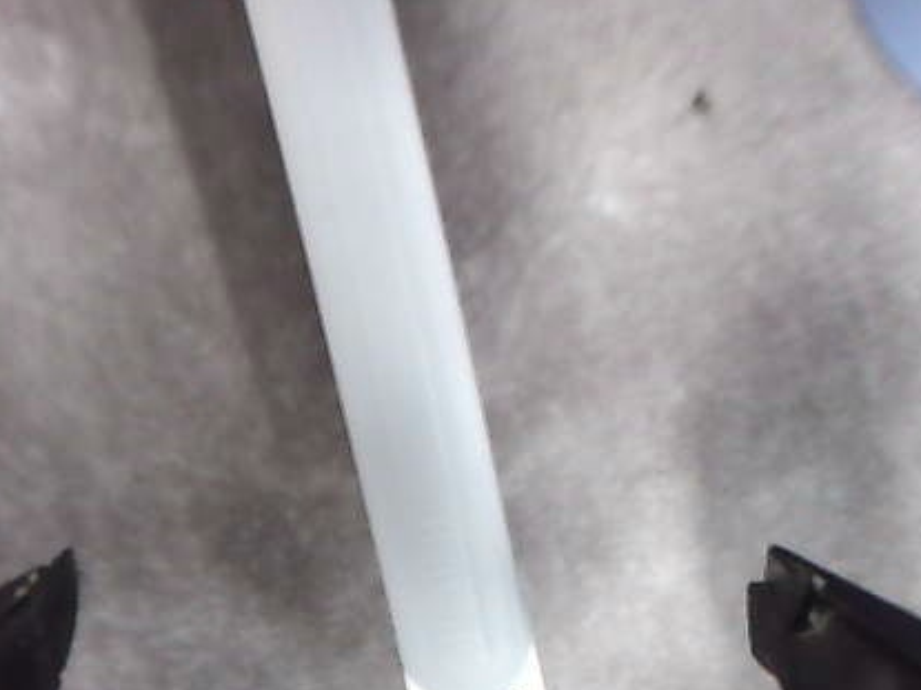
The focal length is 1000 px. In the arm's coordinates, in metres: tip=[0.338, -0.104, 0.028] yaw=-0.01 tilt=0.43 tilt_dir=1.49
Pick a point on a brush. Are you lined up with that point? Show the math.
Brush: at (371, 293)
Where the gripper would land: (419, 585)
Error right in the image ≈ -0.006 m
Error up in the image ≈ 0.038 m
Image right, in the arm's axes = (cos(yaw), sin(yaw)) = (cos(-0.01), sin(-0.01)) = (1.000, -0.010)
Image up, in the arm's axes = (-sin(yaw), cos(yaw)) = (0.010, 1.000)
Move = error right × image right + error up × image up = -0.006 × (1.000, -0.010) + 0.038 × (0.010, 1.000) = (-0.006, 0.038) m
Target = tip + move = (0.338, -0.104) + (-0.006, 0.038) = (0.332, -0.066) m
Distance to move = √((-0.006)² + 0.038²) = 0.038 m
Lined up (within 0.02 m)? 0.038 ≥ 0.02, so no
